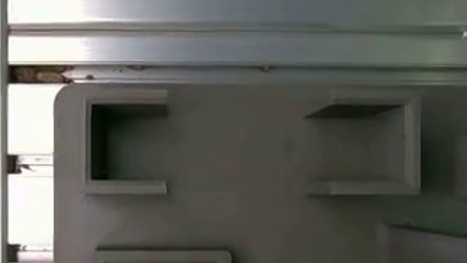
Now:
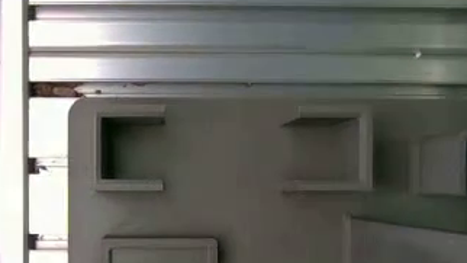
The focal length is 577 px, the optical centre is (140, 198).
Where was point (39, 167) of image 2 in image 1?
[21, 166]
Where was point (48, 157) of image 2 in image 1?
[31, 154]
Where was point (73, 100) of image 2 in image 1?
[59, 87]
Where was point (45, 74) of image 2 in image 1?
[27, 57]
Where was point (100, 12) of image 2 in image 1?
out of view
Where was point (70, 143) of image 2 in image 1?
[56, 136]
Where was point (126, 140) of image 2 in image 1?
[123, 133]
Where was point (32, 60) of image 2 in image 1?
[12, 39]
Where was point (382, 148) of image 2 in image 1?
[423, 144]
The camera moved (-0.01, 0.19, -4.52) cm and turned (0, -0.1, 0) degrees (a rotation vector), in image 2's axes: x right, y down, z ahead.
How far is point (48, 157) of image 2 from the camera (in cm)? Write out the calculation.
In image 1: (31, 154)
Lens distortion: small
Without the rotation = (31, 154) rotated by (0, 0.1, 0) degrees = (32, 154)
Disparity in x = 32 − 48 = -16 px
Pixels from centre = 32 − 140 = -108 px
Depth = (focal length × move right − pixels from centre × move ahead) / disparity = (577 × (-0.01) − (-108) × (-4.52)) / (-16) = (-5.77 − 488.16) / (-16) = -493.93 / (-16) = 30.9 cm
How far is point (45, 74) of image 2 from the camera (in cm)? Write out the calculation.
In image 1: (27, 57)
Lens distortion: small
Without the rotation = (27, 57) rotated by (0, 0.1, 0) degrees = (28, 57)
Disparity in x = 28 − 45 = -17 px
Pixels from centre = 28 − 140 = -112 px
Depth = (focal length × move right − pixels from centre × move ahead) / disparity = (577 × (-0.01) − (-112) × (-4.52)) / (-17) = (-5.77 − 506.24) / (-17) = -512.01 / (-17) = 30.1 cm
